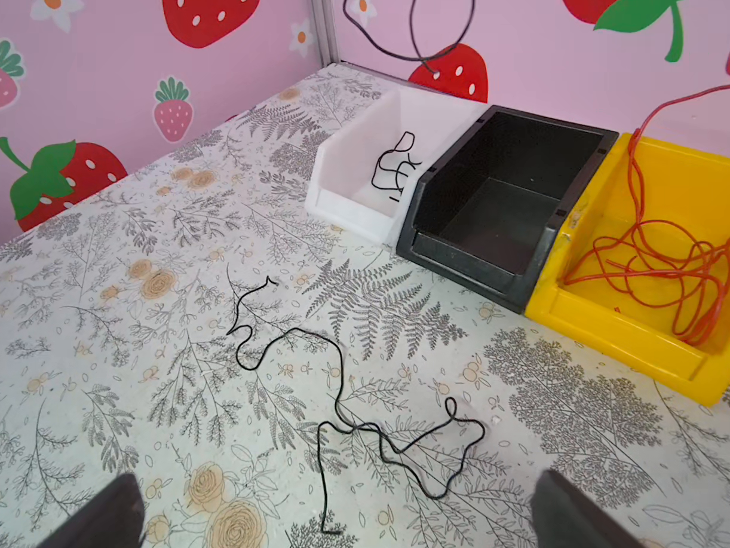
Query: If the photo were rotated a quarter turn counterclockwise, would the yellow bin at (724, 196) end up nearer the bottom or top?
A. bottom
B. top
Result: B
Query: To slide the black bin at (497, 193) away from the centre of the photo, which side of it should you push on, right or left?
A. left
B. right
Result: A
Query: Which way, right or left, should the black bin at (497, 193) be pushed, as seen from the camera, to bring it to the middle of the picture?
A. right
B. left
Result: B
